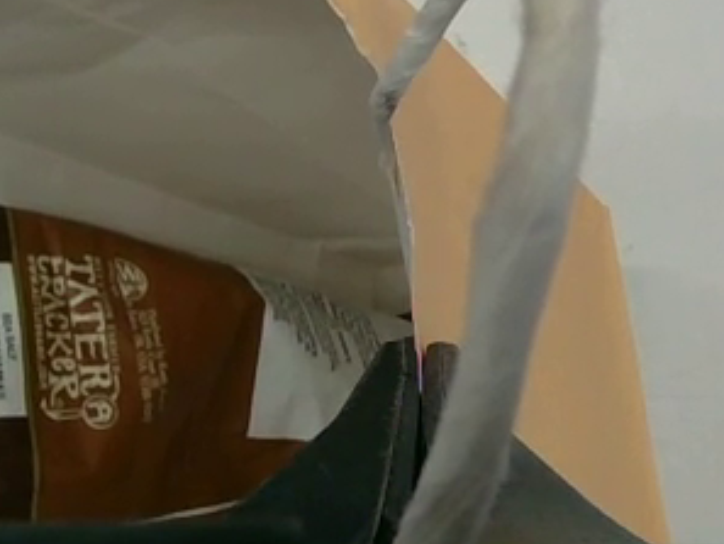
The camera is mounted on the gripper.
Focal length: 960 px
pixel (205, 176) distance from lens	275 mm
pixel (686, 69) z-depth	467 mm
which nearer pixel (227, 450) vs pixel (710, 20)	pixel (227, 450)
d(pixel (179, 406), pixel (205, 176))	65 mm
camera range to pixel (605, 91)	462 mm
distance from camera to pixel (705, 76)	465 mm
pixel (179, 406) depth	276 mm
